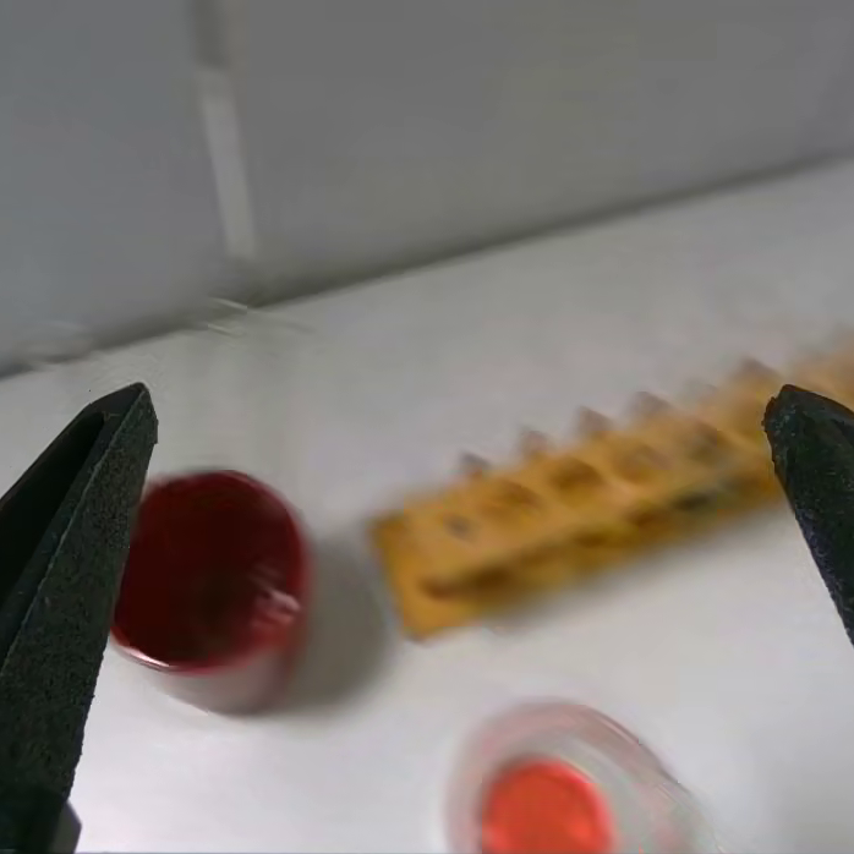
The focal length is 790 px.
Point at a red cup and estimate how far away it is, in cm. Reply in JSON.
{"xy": [211, 603], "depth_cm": 36.1}
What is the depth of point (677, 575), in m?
0.40
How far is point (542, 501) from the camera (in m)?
0.32
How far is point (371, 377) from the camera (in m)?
0.46
